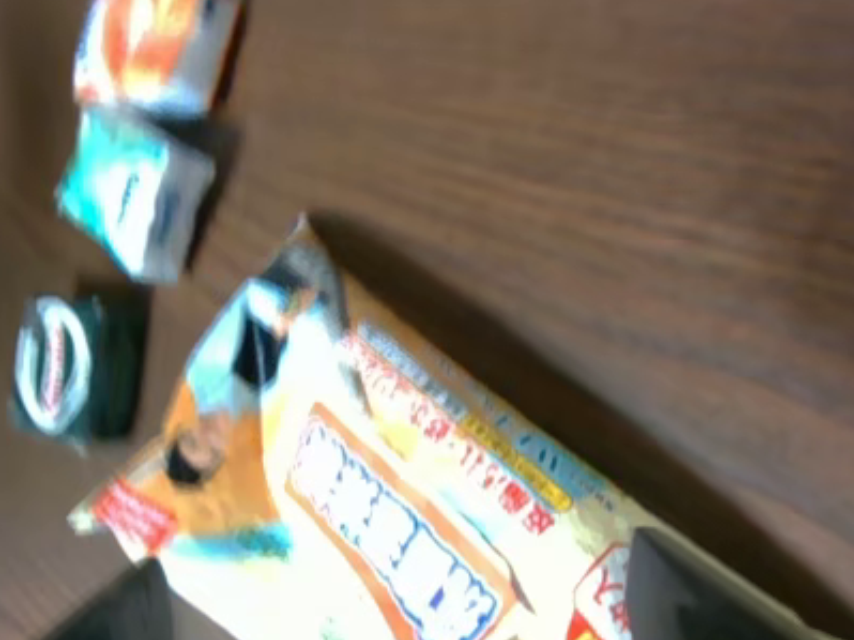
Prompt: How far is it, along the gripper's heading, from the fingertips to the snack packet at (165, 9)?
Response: approx. 24.4 cm

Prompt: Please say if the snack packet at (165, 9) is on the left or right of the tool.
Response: left

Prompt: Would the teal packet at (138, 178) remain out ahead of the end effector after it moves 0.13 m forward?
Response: yep

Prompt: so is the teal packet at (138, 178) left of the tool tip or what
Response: yep

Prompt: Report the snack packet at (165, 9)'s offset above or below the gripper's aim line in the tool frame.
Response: up by 8.0 cm

